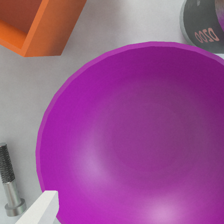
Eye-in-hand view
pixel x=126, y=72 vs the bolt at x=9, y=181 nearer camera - Pixel x=126, y=72.
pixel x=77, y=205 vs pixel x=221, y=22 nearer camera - Pixel x=221, y=22.
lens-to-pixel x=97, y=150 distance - 22.7 cm.
